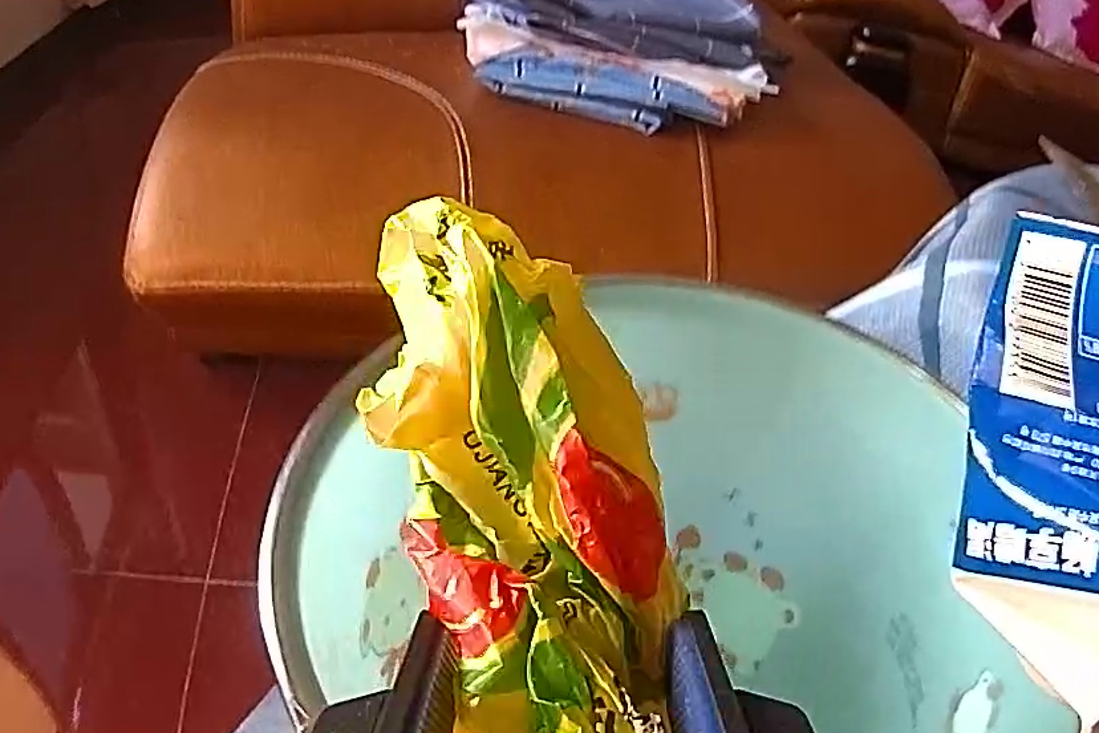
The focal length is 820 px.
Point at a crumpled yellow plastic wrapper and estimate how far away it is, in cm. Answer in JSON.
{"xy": [546, 518], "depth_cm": 11.6}
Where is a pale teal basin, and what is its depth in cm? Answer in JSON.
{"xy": [838, 465], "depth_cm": 28.7}
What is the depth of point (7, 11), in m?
1.56
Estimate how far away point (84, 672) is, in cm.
72.7
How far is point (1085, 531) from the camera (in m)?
0.11
